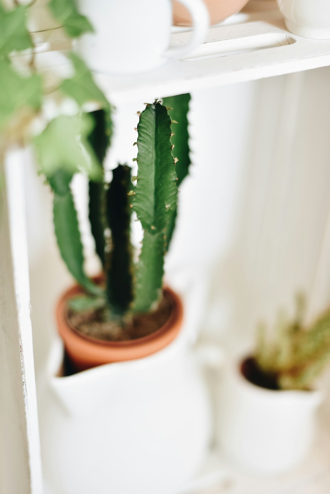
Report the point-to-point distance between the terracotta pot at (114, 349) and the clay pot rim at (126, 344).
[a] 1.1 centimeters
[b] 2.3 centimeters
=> [a] 1.1 centimeters
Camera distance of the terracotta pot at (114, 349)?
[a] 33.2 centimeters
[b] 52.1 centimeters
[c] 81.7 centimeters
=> [b] 52.1 centimeters
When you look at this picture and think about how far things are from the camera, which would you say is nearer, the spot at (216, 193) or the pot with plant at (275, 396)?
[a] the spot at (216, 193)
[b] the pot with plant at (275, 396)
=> [b] the pot with plant at (275, 396)
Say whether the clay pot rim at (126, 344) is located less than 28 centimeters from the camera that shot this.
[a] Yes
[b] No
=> [b] No
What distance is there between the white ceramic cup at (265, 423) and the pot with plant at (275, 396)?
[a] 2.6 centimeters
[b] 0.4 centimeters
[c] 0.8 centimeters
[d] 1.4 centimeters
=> [a] 2.6 centimeters
